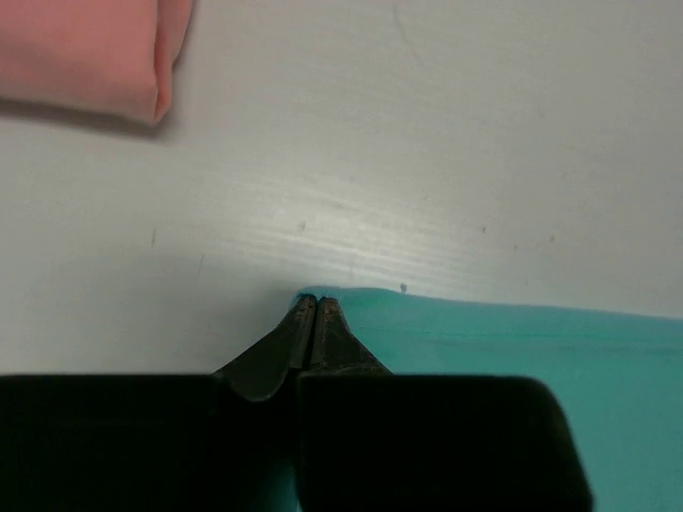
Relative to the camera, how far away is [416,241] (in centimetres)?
20.8

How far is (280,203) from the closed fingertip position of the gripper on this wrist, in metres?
0.072

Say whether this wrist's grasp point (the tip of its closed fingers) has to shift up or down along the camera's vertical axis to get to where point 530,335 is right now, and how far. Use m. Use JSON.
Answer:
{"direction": "down", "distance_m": 0.024}

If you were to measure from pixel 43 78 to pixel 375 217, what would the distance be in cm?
14.9

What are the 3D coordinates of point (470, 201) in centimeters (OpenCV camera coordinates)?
(6.9, -3.0, 21.1)

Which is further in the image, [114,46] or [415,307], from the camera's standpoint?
[415,307]

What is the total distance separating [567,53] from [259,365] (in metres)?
0.230

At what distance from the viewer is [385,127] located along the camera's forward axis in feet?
0.683

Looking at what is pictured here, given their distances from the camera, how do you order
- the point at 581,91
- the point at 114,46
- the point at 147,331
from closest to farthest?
the point at 114,46 → the point at 147,331 → the point at 581,91

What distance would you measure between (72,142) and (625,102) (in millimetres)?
280

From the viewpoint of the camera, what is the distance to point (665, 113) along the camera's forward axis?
0.725 feet

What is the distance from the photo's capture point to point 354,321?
8.33 inches

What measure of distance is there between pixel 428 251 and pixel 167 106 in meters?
0.136

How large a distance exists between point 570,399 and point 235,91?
9.38 inches

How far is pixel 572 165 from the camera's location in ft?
0.708

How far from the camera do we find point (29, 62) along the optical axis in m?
0.158

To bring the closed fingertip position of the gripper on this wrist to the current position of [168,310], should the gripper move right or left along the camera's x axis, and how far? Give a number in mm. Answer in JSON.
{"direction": "left", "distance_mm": 73}

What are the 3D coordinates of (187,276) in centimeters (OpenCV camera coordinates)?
(-6.9, 0.8, 19.8)

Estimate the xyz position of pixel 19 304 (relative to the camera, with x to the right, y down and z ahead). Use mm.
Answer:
(-145, 21, 192)

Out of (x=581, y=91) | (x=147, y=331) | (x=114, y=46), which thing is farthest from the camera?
(x=581, y=91)

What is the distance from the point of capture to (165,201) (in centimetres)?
19.8

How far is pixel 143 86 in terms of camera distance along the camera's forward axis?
6.54 inches

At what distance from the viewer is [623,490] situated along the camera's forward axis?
0.738 feet

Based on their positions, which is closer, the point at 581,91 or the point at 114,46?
the point at 114,46

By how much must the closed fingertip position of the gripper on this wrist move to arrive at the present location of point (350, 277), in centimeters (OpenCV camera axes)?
(1.4, -0.8, 5.5)

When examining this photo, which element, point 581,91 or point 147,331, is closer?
point 147,331

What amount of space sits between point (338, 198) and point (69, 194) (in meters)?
0.127
